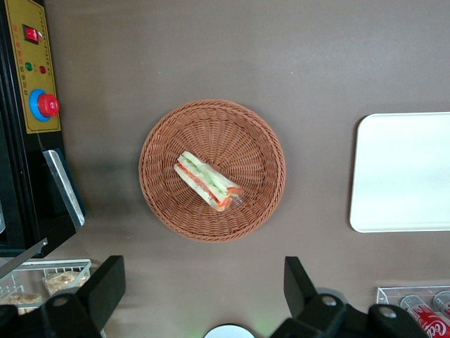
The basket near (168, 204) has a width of 29 cm.
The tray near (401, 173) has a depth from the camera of 59 cm.
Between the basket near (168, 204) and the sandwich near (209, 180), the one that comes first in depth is the sandwich.
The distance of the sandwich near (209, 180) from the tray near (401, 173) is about 42 cm.
